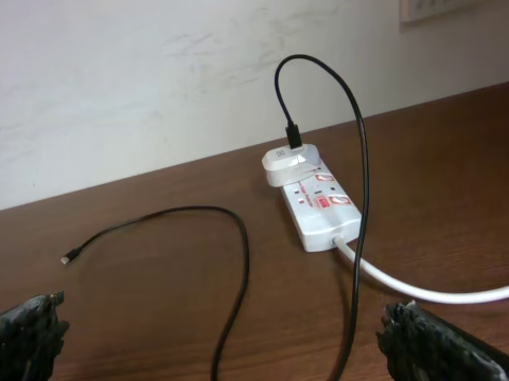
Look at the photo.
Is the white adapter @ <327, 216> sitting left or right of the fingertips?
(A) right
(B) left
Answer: (A) right
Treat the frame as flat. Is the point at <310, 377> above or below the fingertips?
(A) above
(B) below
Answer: (B) below
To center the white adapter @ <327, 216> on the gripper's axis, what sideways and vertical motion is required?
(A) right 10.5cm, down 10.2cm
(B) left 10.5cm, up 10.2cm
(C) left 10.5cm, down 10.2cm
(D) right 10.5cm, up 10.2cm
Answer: (A) right 10.5cm, down 10.2cm
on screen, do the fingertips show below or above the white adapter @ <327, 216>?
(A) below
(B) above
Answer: (A) below
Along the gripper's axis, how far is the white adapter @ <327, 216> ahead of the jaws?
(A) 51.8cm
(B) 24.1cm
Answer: (B) 24.1cm
